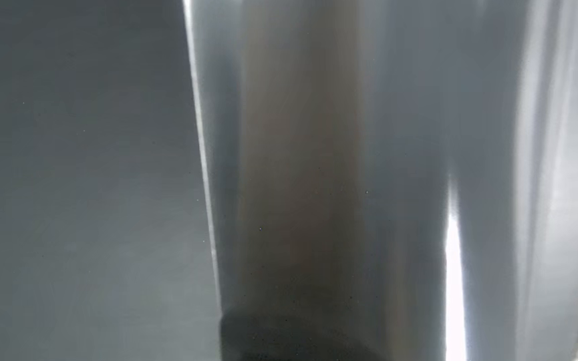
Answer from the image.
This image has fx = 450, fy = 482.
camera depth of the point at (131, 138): 5.2in
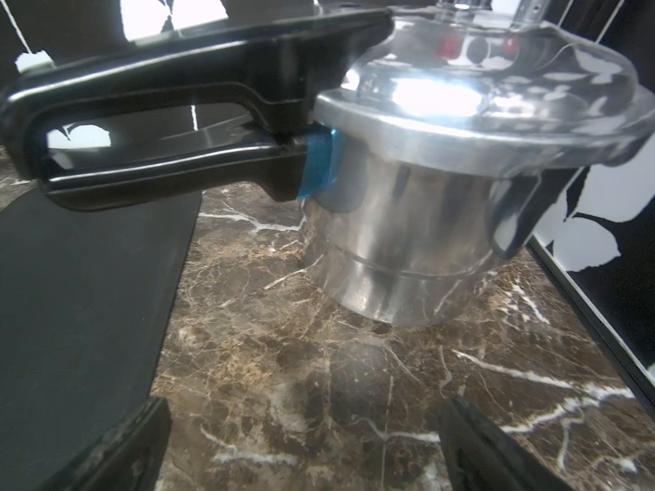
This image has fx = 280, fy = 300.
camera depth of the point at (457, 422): 3.4in
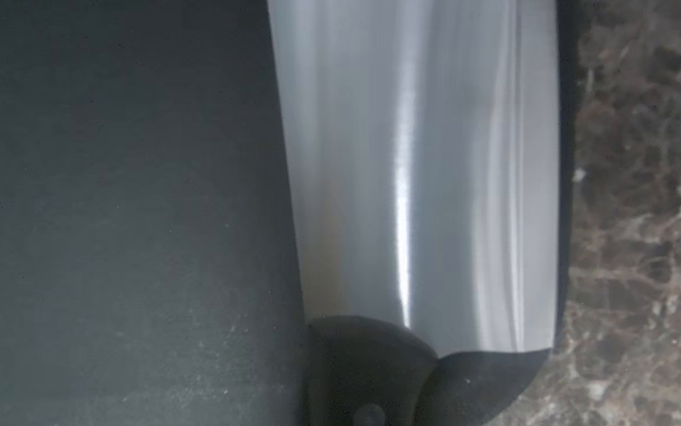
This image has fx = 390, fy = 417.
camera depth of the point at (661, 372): 4.3in
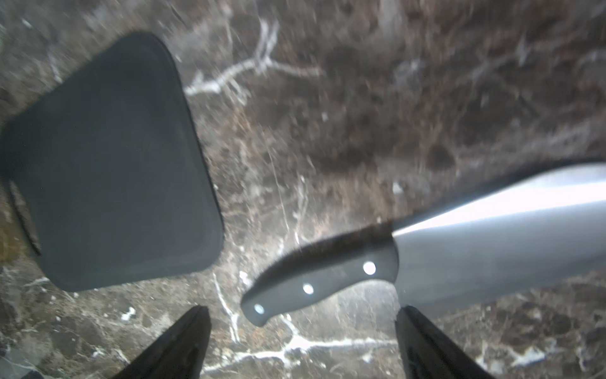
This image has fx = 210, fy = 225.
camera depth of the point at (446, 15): 4.6in
